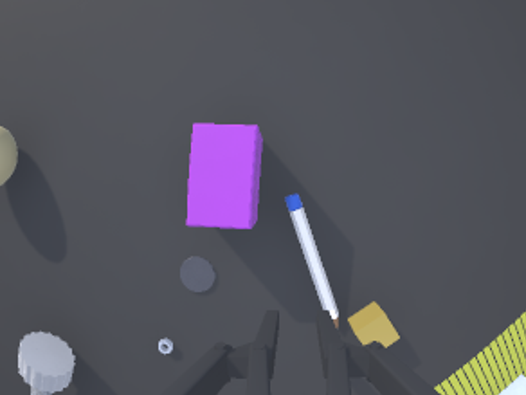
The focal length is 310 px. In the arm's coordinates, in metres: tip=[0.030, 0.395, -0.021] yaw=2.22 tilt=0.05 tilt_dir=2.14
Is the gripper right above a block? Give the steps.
Block: at (373, 325)
Going straight down, the gripper lands at: (294, 294)
Gap right in the picture ≈ 0.048 m
Gap up in the picture ≈ -0.015 m
Picture right, in the arm's axes = (cos(yaw), sin(yaw)) = (cos(2.22), sin(2.22)) = (-0.605, 0.797)
Picture up, in the arm's axes = (-sin(yaw), cos(yaw)) = (-0.797, -0.605)
Move = gap right × picture right + gap up × picture up = 0.048 × (-0.605, 0.797) + (-0.015) × (-0.797, -0.605) = (-0.017, 0.047) m
New position = tip + move = (0.030, 0.395) + (-0.017, 0.047) = (0.013, 0.442) m
Distance to move = √((-0.017)² + 0.047²) = 0.050 m
Lined up (within 0.02 m)? 0.050 ≥ 0.02, so no
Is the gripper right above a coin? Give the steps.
Coin: at (197, 275)
Going straight down, the gripper lands at: (294, 294)
Gap right in the picture ≈ -0.062 m
Gap up in the picture ≈ 0.013 m
Picture right, in the arm's axes = (cos(yaw), sin(yaw)) = (cos(2.22), sin(2.22)) = (-0.605, 0.797)
Picture up, in the arm's axes = (-sin(yaw), cos(yaw)) = (-0.797, -0.605)
Move = gap right × picture right + gap up × picture up = -0.062 × (-0.605, 0.797) + 0.013 × (-0.797, -0.605) = (0.027, -0.057) m
New position = tip + move = (0.030, 0.395) + (0.027, -0.057) = (0.057, 0.338) m
Distance to move = √(0.027² + (-0.057)²) = 0.063 m
Lined up (within 0.02 m)? 0.063 ≥ 0.02, so no
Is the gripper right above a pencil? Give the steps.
Pencil: at (312, 257)
Going straight down, the gripper lands at: (294, 294)
Gap right in the picture ≈ 0.011 m
Gap up in the picture ≈ 0.026 m
Picture right, in the arm's axes = (cos(yaw), sin(yaw)) = (cos(2.22), sin(2.22)) = (-0.605, 0.797)
Picture up, in the arm's axes = (-sin(yaw), cos(yaw)) = (-0.797, -0.605)
Move = gap right × picture right + gap up × picture up = 0.011 × (-0.605, 0.797) + 0.026 × (-0.797, -0.605) = (-0.027, -0.007) m
New position = tip + move = (0.030, 0.395) + (-0.027, -0.007) = (0.003, 0.388) m
Distance to move = √((-0.027)² + (-0.007)²) = 0.028 m
Lined up (within 0.02 m)? 0.028 ≥ 0.02, so no
